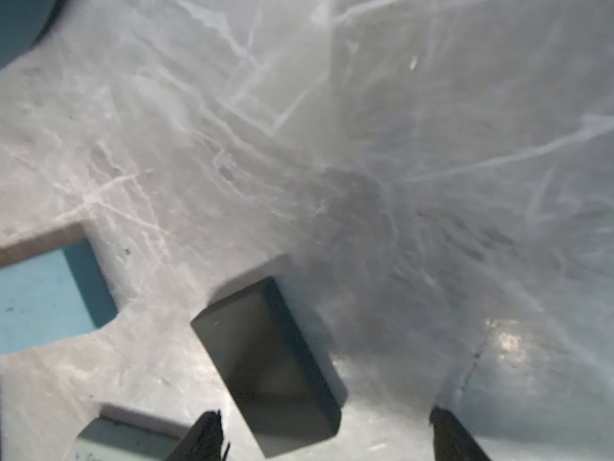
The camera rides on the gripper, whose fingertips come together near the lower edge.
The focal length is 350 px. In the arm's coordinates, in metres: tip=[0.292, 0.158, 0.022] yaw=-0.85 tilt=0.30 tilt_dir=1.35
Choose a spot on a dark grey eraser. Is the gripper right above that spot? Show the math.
Dark grey eraser: at (265, 364)
Where the gripper would land: (330, 428)
Error right in the image ~ -0.018 m
Error up in the image ~ 0.016 m
Image right, in the arm's axes = (cos(yaw), sin(yaw)) = (cos(-0.85), sin(-0.85)) = (0.660, -0.751)
Image up, in the arm's axes = (-sin(yaw), cos(yaw)) = (0.751, 0.660)
Move = error right * image right + error up * image up = -0.018 * (0.660, -0.751) + 0.016 * (0.751, 0.660) = (0.000, 0.024) m
Goal = tip + move = (0.292, 0.158) + (0.000, 0.024) = (0.292, 0.182) m
Length of the move = sqrt(0.000**2 + 0.024**2) = 0.024 m
Lined up (within 0.02 m)? 0.024 >= 0.02, so no
